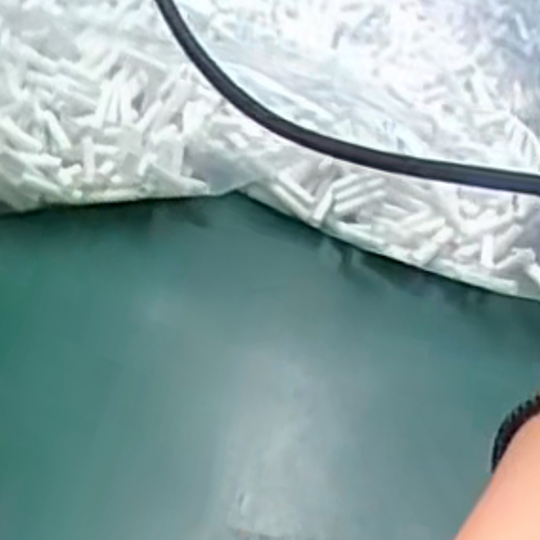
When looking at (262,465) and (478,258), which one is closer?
(262,465)

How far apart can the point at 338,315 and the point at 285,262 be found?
3.7cm

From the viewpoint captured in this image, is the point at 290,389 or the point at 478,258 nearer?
the point at 290,389

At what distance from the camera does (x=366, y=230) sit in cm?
43.4

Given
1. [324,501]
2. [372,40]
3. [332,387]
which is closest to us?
[324,501]

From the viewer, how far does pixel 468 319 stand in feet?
1.37

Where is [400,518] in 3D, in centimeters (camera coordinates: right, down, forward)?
(4.3, 8.1, 35.0)

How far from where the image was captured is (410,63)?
48.2 centimetres

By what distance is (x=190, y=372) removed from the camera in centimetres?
39.5

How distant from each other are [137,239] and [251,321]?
0.07 m

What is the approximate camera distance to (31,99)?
445 millimetres

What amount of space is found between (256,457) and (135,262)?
108mm

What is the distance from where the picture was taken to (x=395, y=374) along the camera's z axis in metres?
0.40

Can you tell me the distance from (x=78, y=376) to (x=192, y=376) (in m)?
0.04

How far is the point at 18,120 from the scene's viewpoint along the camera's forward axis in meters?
0.43

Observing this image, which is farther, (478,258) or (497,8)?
(497,8)

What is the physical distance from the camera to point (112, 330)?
15.95 inches

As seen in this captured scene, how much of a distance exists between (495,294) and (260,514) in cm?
13.2

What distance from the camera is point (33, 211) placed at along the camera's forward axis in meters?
0.44

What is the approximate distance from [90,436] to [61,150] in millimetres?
130

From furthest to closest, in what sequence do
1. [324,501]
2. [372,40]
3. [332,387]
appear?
[372,40] > [332,387] > [324,501]

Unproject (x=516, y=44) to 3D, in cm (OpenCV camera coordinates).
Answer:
(11.7, -10.7, 50.1)

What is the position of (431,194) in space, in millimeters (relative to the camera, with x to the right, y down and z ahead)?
(66, -31, 438)
